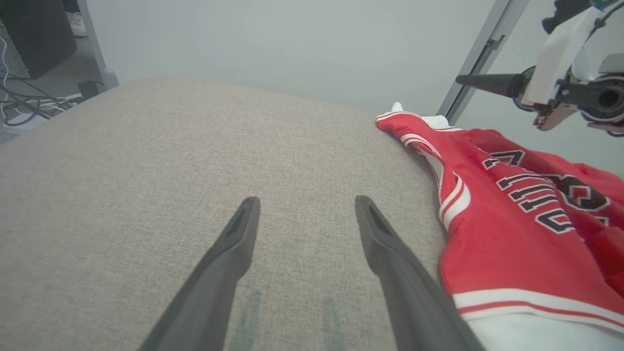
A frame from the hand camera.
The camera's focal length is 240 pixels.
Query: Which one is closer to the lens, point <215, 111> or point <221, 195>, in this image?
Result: Point <221, 195>.
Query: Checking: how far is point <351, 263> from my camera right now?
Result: About 0.177 metres.
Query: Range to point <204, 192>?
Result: About 0.203 metres.
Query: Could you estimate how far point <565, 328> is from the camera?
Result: About 0.164 metres.
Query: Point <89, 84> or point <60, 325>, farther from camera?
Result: Point <89, 84>.
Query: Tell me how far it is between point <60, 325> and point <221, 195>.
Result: About 0.123 metres.
